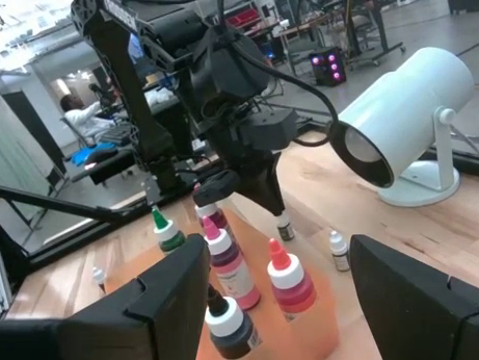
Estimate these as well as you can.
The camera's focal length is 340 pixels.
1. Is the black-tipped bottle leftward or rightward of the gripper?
left
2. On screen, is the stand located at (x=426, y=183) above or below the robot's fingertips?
above
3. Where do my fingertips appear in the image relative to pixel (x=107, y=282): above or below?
above
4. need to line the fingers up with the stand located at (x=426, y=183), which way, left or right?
right
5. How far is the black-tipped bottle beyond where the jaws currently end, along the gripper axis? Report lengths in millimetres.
102 mm
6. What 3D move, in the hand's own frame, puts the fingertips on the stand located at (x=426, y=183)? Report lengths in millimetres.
223 mm to the right, 92 mm down and 320 mm forward
